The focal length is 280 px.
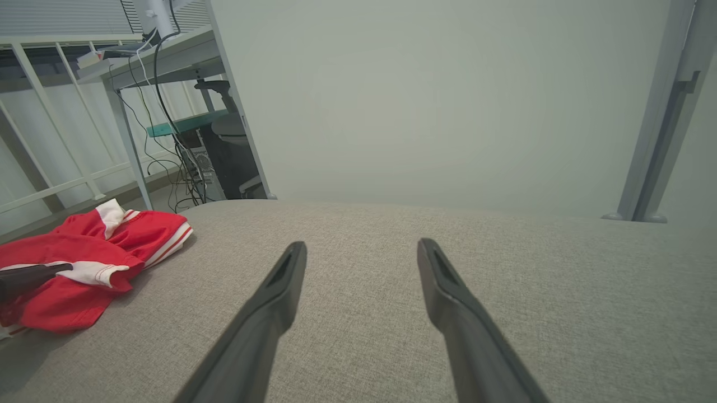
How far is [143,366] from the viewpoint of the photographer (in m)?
0.225

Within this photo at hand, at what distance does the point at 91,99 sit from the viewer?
1986 mm

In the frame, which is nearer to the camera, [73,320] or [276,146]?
[73,320]

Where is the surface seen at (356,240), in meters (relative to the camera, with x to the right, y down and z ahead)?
(-0.001, 0.020, 0.338)

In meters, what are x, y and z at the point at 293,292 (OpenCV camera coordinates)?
(-0.020, 0.021, 0.085)

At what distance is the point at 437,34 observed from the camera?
540 millimetres

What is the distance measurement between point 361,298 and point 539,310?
14.1 centimetres

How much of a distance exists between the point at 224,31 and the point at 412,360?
92.0 centimetres

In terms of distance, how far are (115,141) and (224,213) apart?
242.7 cm

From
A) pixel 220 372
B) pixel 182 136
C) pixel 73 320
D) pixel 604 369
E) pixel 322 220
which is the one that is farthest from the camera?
pixel 182 136

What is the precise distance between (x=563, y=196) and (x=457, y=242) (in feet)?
1.419

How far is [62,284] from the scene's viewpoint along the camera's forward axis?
276 millimetres

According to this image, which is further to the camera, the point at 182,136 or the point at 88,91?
the point at 88,91

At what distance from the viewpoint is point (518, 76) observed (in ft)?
1.692

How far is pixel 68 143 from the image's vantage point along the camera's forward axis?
6.193 ft

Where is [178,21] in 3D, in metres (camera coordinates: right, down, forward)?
(-0.673, -0.770, 1.012)

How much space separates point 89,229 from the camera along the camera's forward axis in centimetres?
34.1

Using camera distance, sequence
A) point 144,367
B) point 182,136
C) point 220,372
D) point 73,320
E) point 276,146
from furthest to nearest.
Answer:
point 182,136 > point 276,146 > point 73,320 > point 144,367 > point 220,372

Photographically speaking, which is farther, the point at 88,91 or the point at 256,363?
the point at 88,91

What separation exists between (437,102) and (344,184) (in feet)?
1.115

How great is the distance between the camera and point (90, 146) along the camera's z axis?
6.609ft

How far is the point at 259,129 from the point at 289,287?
881 millimetres

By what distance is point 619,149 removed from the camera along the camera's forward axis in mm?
498
